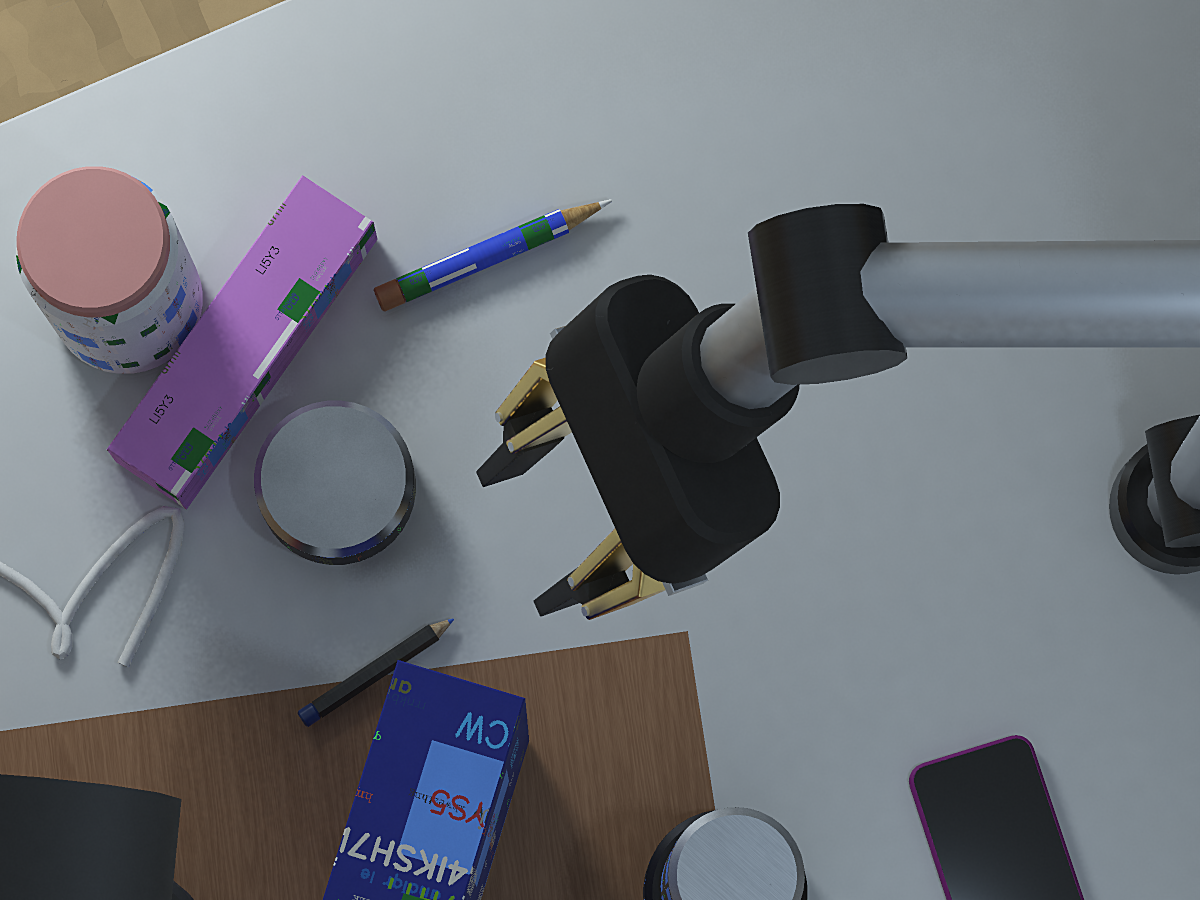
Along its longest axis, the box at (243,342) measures 0.2 m.
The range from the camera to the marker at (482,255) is 1.7 m.
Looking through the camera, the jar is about 1.6 m away.
